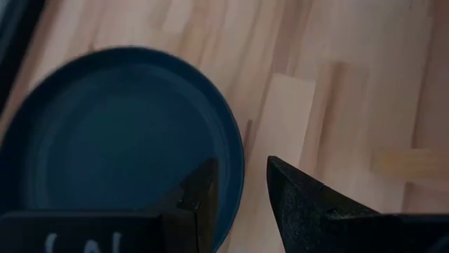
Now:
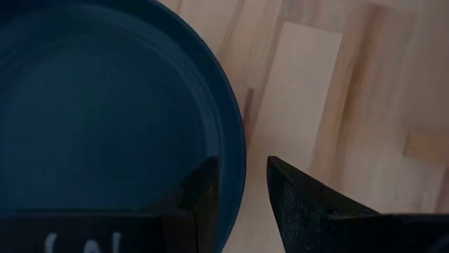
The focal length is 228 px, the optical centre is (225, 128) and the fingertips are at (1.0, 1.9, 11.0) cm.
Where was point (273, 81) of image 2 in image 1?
[266, 114]
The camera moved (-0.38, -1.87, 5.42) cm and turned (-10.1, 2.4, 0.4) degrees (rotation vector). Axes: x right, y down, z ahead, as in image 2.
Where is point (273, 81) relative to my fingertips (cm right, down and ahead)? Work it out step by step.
Match in image 1: (266, 114)
Lens distortion: small
With the camera's turn undone = (266, 114) rotated by (10.1, -2.4, -0.4) degrees = (257, 73)
Parallax in x = 257 − 273 = -16 px
Pixels from centre = 257 − 225 = 32 px
Depth = (focal length × move right − pixels from centre × move ahead) ÷ parallax = (228 × (-0.38) − 32 × 5.42) ÷ (-16) = (-86.64 − 173.44) ÷ (-16) = -260.08 ÷ (-16) = 16.3 cm
Right of the camera = (x − centre x) × depth ÷ focal length = (273 − 225) × 16.3 ÷ 228 = 3.4 cm
Down from the camera = (y − centre y) × depth ÷ focal length = (81 − 128) × 16.3 ÷ 228 = -3.4 cm
From the fingertips = (right, down, depth) − fingertips = (3.4, -3.4, 16.3) − (1.0, 1.9, 11.0) = (2.4, -5.3, 5.3) cm
Would the fingertips close on that exact spot? no
